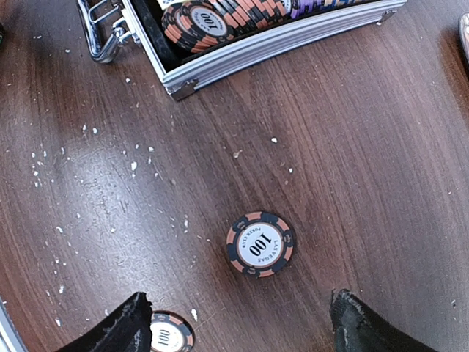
In the approach direction, what's the distance between the fingertips and the poker chip seen at x=259, y=238? Measure in inches. Leave out the unit.
Answer: 2.1
You're trying to reach the poker chip seen at x=259, y=238. Move left or right?
Answer: right
